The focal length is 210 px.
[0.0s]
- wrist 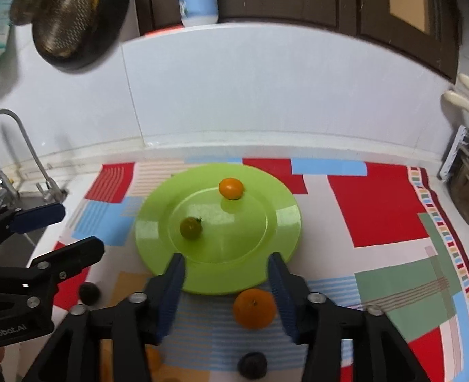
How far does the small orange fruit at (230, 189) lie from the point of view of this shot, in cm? 29.5 centimetres
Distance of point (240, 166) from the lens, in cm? 34.1 centimetres
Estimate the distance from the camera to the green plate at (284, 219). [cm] 26.2 centimetres
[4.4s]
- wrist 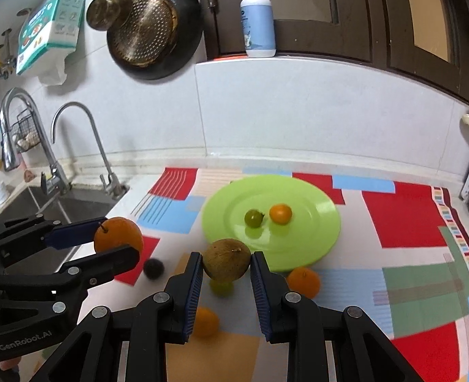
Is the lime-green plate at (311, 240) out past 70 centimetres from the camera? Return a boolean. false
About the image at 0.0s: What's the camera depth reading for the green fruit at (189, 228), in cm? 24.6 centimetres
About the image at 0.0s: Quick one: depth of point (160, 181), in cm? 34.9 centimetres
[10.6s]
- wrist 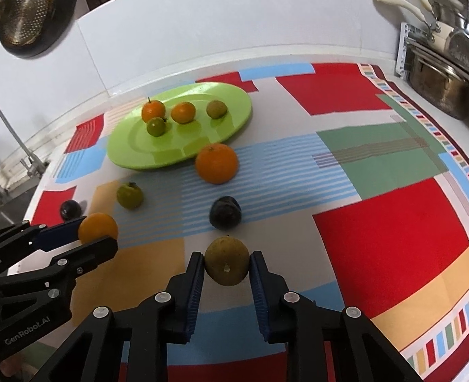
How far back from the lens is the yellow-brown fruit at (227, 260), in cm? 10.3 centimetres
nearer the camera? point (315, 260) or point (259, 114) point (315, 260)
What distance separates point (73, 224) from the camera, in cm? 13.3 centimetres
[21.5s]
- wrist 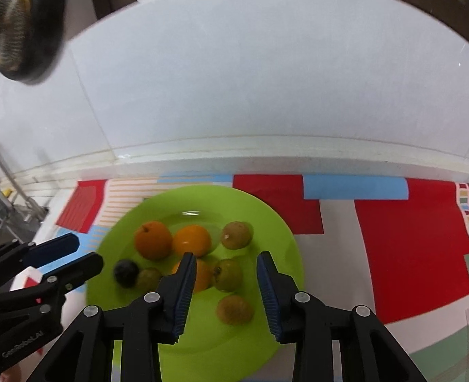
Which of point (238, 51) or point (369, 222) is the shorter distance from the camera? point (238, 51)
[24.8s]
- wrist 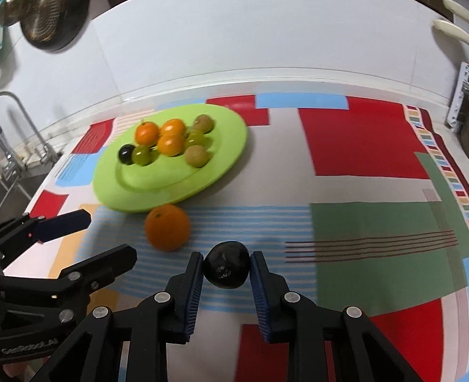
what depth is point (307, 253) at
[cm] 15.9 centimetres
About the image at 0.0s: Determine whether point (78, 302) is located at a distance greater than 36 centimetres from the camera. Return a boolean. false
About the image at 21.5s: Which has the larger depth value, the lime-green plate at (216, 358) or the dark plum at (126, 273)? the dark plum
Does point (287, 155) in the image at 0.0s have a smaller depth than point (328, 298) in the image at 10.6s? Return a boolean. false
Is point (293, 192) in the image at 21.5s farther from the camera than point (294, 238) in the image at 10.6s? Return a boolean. true
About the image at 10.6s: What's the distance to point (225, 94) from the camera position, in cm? 30.6 centimetres
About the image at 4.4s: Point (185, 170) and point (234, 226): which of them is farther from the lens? point (185, 170)
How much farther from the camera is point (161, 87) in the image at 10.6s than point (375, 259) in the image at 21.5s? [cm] 19.0 centimetres
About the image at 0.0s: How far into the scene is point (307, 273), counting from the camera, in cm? 21.9 centimetres
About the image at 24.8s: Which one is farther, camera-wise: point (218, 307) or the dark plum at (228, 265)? point (218, 307)
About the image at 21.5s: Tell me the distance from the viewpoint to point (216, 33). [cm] 16.0 centimetres
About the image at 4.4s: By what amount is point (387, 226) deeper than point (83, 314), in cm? 10.3 centimetres
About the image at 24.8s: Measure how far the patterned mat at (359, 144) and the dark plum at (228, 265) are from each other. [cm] 23.9 centimetres
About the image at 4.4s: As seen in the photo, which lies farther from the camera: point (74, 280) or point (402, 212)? point (402, 212)
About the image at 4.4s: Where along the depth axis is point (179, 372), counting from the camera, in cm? 15.0 centimetres
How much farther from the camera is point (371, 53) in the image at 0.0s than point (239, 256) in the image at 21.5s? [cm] 4.0 centimetres
